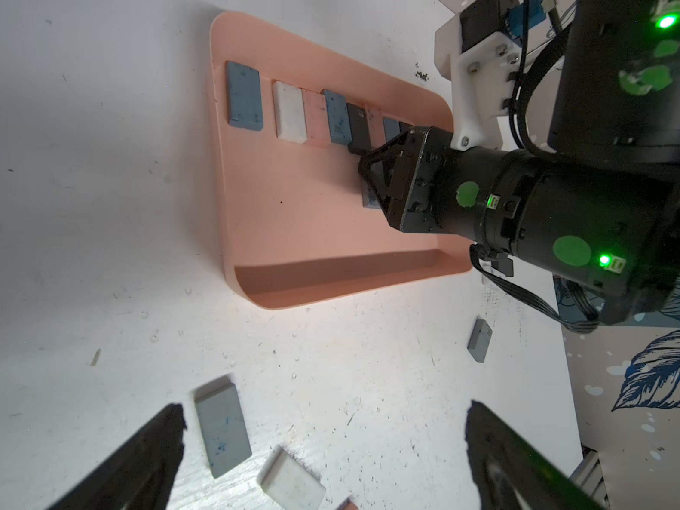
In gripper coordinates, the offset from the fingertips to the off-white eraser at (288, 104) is 2.8 cm to the left, 8.2 cm up and 20.5 cm forward.
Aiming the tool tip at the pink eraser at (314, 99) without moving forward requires 0.7 cm to the left and 8.5 cm up.
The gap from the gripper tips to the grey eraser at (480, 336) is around 33.3 cm.
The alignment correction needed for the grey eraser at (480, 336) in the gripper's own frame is 19.7 cm to the right and 16.2 cm down.
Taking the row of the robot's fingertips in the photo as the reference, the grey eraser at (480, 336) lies above it.
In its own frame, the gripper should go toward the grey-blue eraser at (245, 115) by 5.7 cm to the left and 7.6 cm up.
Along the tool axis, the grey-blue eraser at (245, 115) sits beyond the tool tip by 17.4 cm.
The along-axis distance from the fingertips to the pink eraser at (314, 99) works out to 22.5 cm.
